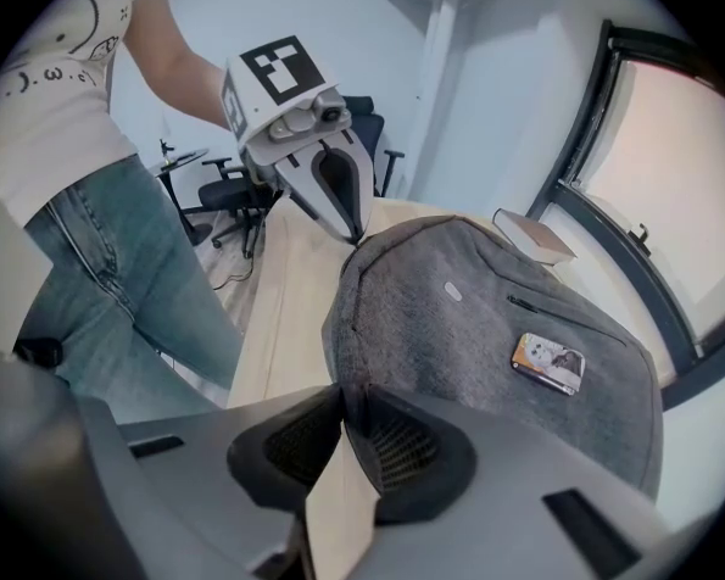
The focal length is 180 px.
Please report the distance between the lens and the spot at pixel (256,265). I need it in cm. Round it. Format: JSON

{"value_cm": 121}

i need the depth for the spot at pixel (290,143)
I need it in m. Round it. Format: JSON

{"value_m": 0.13}

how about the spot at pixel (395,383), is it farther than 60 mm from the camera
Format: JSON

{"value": true}

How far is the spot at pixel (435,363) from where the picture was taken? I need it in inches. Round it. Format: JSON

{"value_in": 5}

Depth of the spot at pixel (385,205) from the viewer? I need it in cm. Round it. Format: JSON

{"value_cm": 37}

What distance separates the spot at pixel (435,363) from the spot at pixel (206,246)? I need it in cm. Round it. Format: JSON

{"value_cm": 185}

